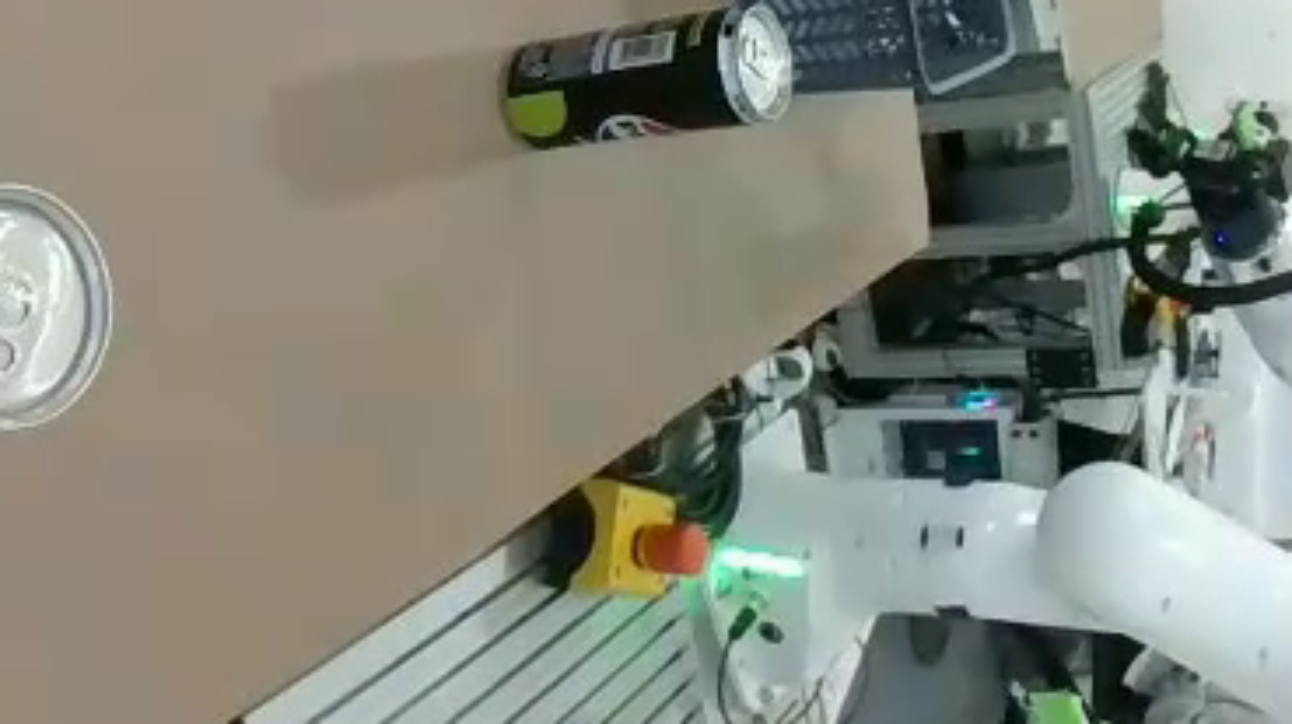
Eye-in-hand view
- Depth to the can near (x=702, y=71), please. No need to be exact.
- 57 cm
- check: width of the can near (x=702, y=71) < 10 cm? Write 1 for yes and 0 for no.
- 1
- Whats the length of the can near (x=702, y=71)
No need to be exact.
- 15 cm
